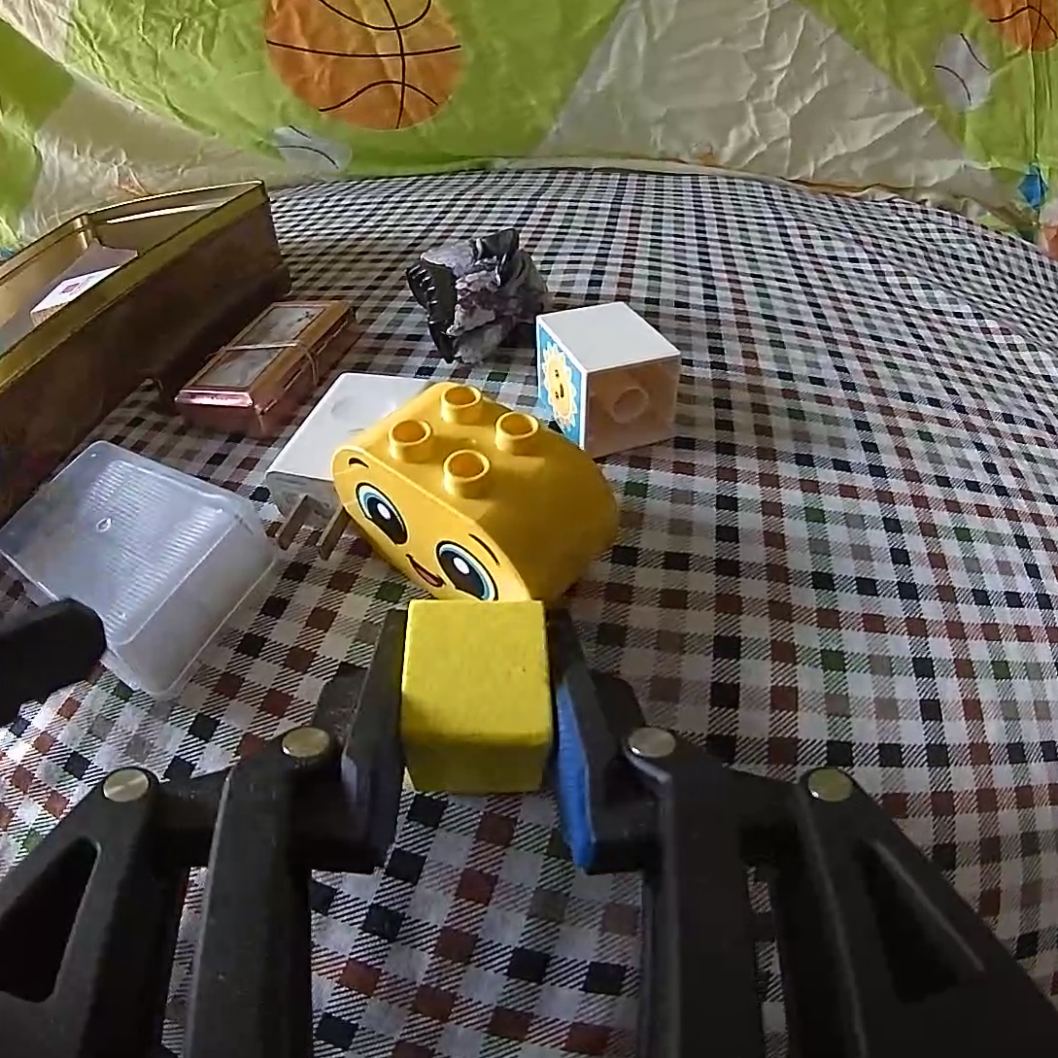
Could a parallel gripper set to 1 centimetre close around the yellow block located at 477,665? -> no
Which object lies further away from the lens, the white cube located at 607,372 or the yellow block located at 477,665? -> white cube
